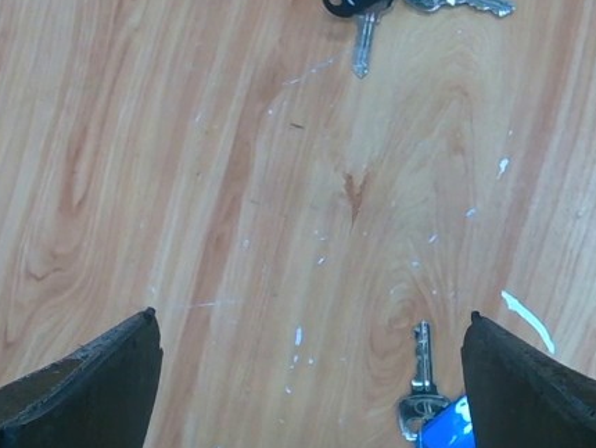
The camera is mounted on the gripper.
Which way should the gripper drift, left or right, to steer clear of the blue key located at x=447, y=445?
left

If I poke the blue key located at x=447, y=445 on its left side, will it slide toward the centre of the photo?
no

